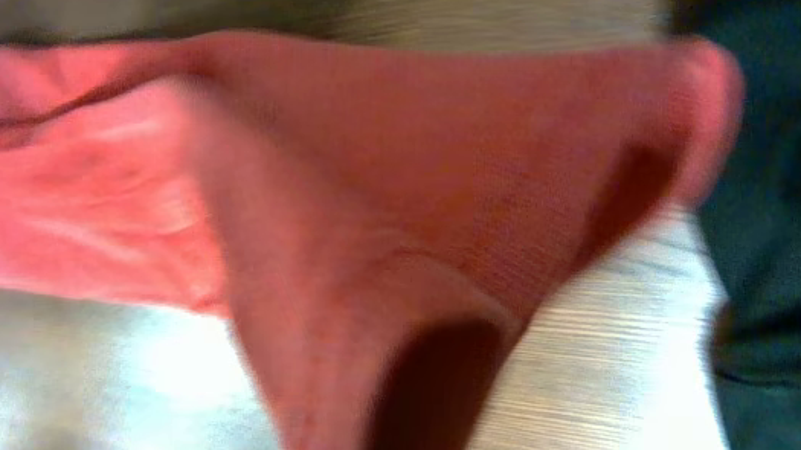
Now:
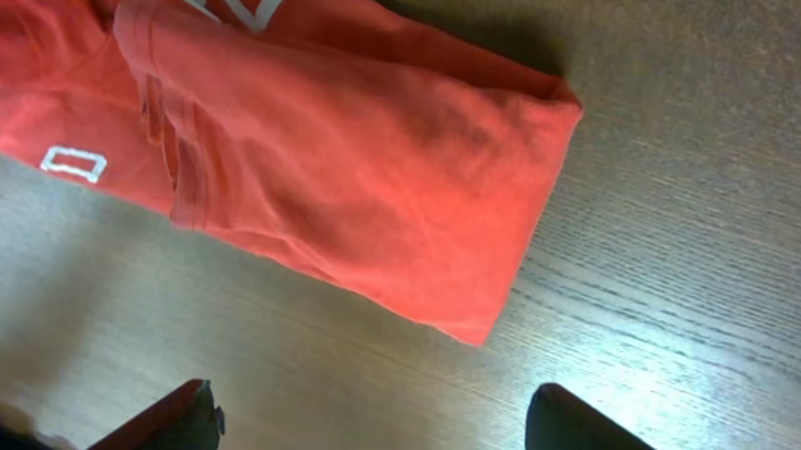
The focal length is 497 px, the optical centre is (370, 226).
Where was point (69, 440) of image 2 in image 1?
out of view
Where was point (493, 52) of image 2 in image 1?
[109, 41]
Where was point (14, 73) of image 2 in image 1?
out of view
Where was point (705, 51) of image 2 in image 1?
out of view
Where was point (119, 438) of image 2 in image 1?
on the gripper
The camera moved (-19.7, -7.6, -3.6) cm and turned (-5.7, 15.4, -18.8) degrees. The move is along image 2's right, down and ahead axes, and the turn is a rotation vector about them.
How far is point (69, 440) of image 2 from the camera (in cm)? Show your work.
Same point in image 1: out of view, so can't triangulate
Depth by eye ~ 43.4 cm
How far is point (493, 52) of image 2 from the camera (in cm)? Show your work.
Same point in image 1: (109, 41)
Lens distortion: small
Without the rotation = (109, 41) rotated by (5.7, -15.4, 18.8) degrees = (-5, -181)
Disparity in x = -5 - 493 = -498 px
Pixels from centre = -5 - 370 = -375 px
Depth = (focal length * move right - pixels from centre * move ahead) / disparity = (497 * (-19.7) - (-375) * (-3.6)) / (-498) = (-9790.9 - 1350) / (-498) = -11140.9 / (-498) = 22.4 cm
